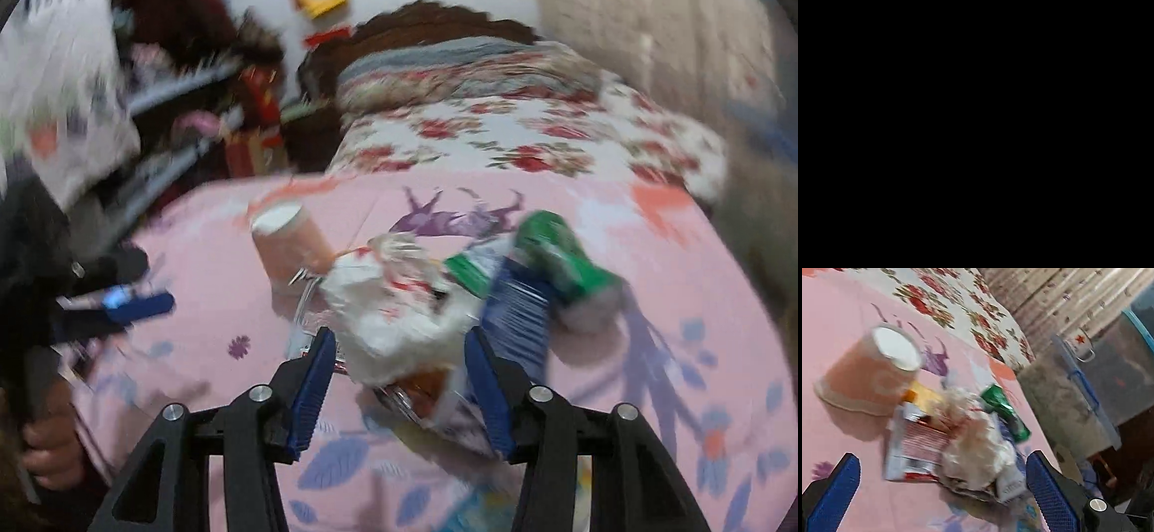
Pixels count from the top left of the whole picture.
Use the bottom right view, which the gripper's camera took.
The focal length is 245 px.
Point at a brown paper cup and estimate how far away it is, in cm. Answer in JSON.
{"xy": [872, 375], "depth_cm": 19.6}
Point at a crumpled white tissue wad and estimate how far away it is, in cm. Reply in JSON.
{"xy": [978, 445], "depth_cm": 24.1}
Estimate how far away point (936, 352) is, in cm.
46.5
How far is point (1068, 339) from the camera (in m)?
0.785
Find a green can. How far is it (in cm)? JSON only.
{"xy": [1005, 411], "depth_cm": 35.5}
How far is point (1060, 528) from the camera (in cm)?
7.1
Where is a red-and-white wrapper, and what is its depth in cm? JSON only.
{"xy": [912, 445], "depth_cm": 24.7}
